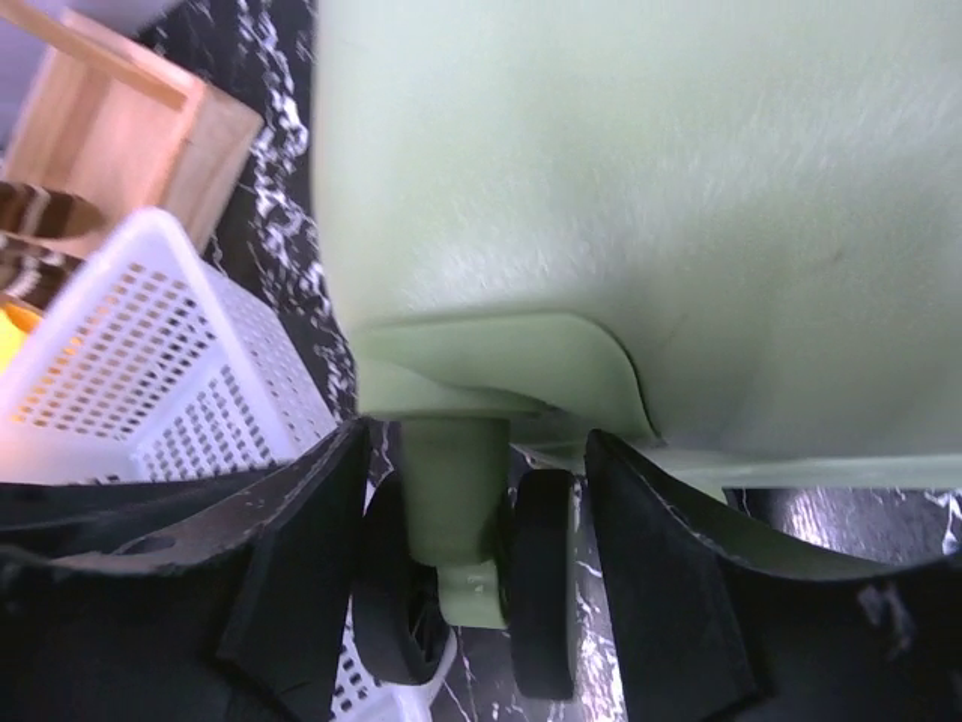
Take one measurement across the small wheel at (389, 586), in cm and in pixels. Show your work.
Actual size ≈ 4.5 cm
Endpoints: (369, 503), (413, 684)
Size in the image = √((413 - 369)² + (684 - 503)²) = 186 px
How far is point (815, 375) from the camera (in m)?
0.10
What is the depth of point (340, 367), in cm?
40.3
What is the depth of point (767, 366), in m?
0.10
